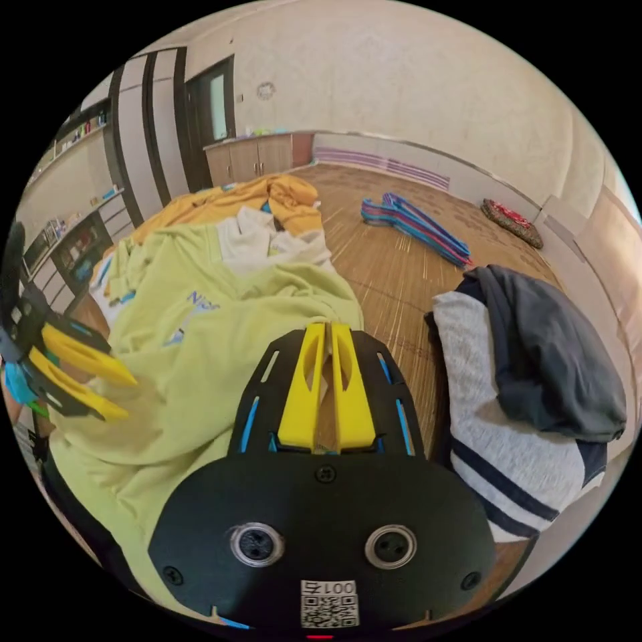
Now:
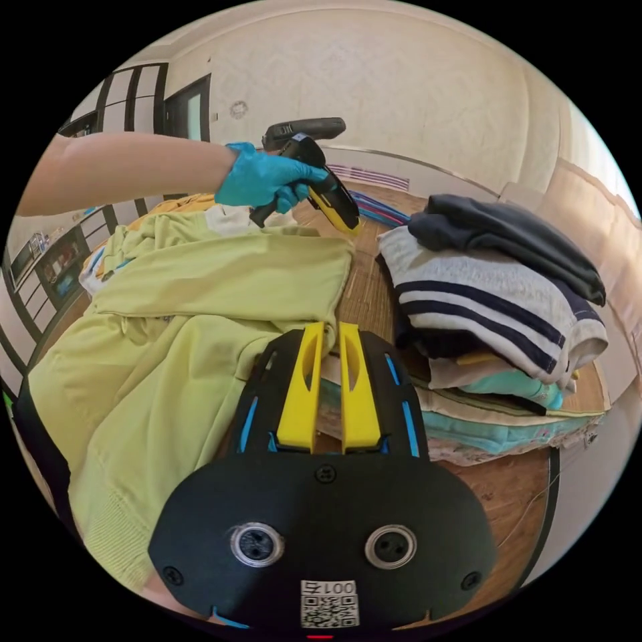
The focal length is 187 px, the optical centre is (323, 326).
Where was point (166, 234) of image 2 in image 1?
[171, 262]
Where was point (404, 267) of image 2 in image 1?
[466, 408]
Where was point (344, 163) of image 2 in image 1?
[379, 154]
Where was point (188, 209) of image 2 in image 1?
[200, 217]
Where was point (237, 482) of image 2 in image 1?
on the gripper
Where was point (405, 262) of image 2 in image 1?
[469, 400]
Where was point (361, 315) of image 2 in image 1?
hidden
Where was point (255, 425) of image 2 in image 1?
on the gripper
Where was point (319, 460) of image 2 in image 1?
on the gripper
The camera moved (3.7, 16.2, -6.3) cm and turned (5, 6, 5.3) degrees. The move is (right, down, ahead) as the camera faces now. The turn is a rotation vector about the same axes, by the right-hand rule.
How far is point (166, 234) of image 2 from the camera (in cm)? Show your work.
Match in image 1: (171, 262)
Lens distortion: too large to triangulate
Depth by eye ≈ 35.7 cm
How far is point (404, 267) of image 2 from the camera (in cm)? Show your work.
Match in image 1: (466, 408)
Lens distortion: too large to triangulate
Depth by eye ≈ 22.2 cm
